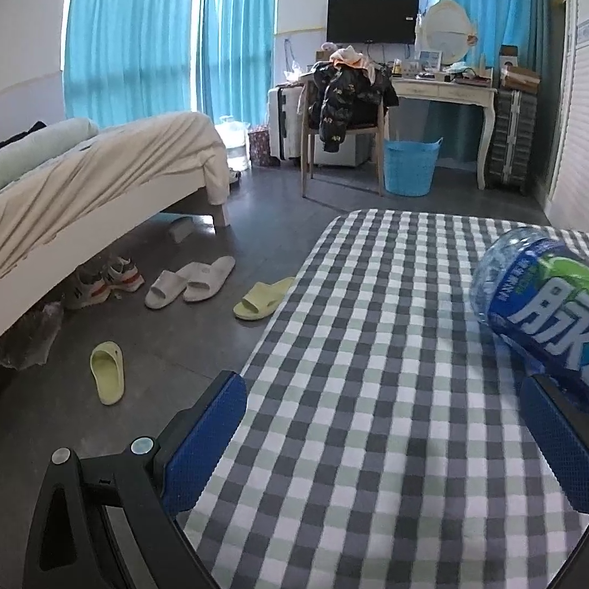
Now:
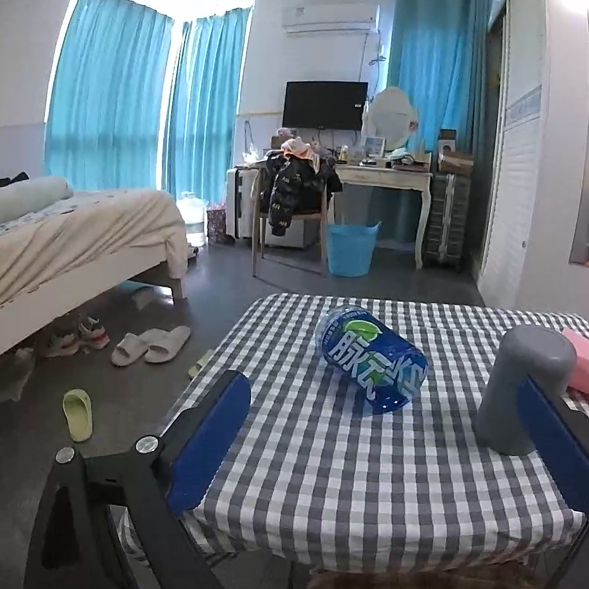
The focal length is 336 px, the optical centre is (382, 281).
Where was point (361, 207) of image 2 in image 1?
[417, 124]
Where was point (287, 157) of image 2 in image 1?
[338, 67]
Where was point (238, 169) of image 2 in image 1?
[281, 88]
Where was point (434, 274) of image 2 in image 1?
[497, 195]
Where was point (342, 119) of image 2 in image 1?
[392, 33]
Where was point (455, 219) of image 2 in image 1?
[520, 139]
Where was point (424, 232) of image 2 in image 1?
[487, 151]
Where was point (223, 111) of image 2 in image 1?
[259, 33]
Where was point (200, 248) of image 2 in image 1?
[243, 172]
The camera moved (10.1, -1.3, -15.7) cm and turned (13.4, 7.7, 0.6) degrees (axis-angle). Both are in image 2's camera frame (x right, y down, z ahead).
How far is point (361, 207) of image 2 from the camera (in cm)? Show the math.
Match in image 1: (417, 124)
Lens distortion: too large to triangulate
Depth ≈ 280.6 cm
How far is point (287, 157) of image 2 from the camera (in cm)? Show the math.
Match in image 1: (338, 67)
Lens distortion: too large to triangulate
Depth ≈ 170.5 cm
